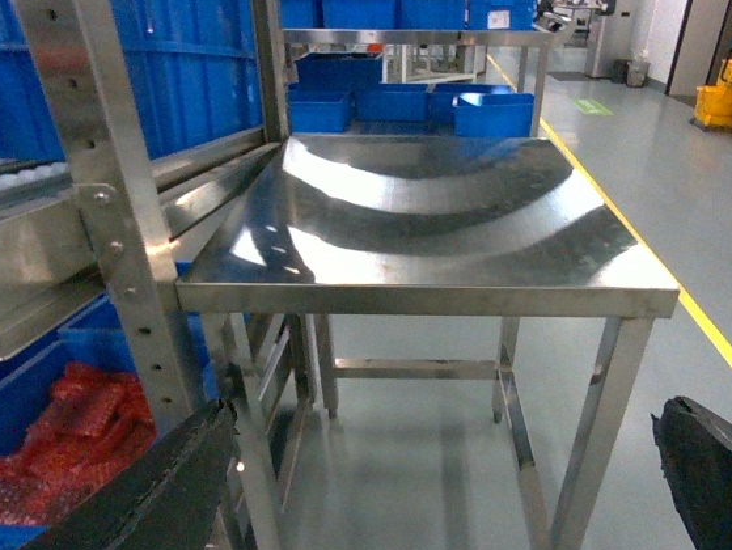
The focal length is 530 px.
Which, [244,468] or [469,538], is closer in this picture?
[244,468]

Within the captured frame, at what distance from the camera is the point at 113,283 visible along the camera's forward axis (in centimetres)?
52.8

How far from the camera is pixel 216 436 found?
9.1 cm

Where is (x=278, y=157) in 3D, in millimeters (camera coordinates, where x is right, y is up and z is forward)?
(-163, 218, 997)

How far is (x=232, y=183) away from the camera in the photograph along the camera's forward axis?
32.21 inches

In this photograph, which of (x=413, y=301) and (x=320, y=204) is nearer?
(x=413, y=301)

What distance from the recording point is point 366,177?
2.930 ft

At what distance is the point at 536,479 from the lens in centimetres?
103.3

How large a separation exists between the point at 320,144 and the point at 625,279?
27.19 inches

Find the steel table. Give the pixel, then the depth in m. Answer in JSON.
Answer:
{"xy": [426, 219], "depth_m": 0.723}

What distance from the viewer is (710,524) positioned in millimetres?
81

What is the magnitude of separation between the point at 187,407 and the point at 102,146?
0.308 metres

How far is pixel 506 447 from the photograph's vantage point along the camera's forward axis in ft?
4.458

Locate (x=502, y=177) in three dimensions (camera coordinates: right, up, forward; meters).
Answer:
(0.228, 0.163, 0.877)

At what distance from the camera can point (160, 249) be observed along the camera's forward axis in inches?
21.18

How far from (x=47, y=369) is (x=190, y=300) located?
62.3cm

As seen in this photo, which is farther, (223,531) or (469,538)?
(469,538)

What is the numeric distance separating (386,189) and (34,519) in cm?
68.9
